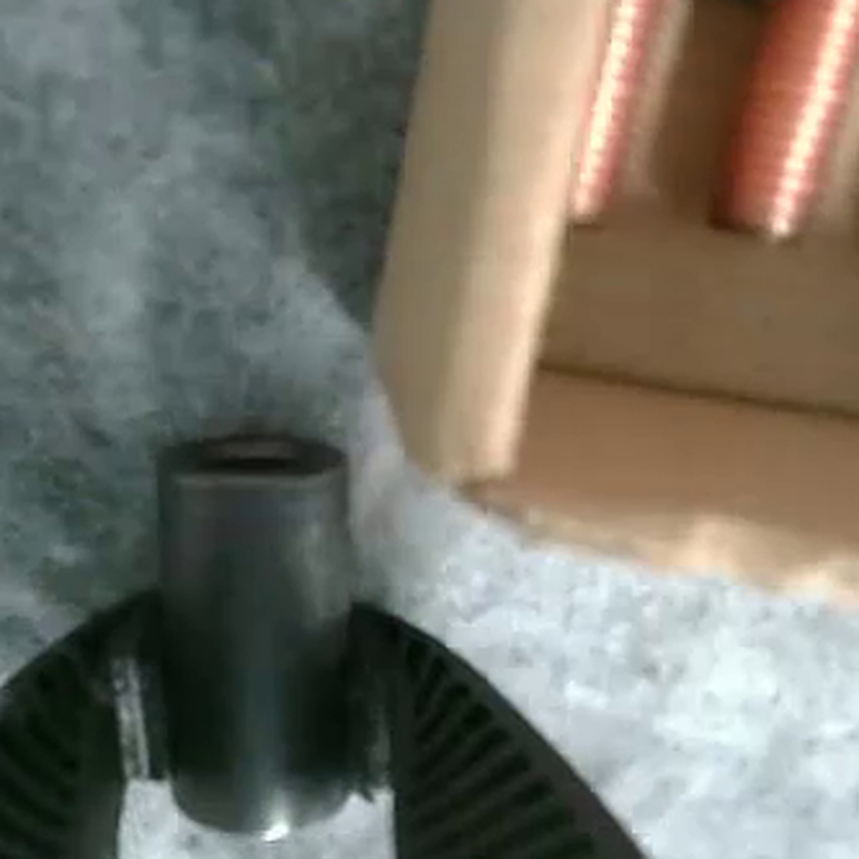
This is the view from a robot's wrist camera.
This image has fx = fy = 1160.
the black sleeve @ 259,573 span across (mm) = 19
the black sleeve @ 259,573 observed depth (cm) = 9.3
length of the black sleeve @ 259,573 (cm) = 3.5
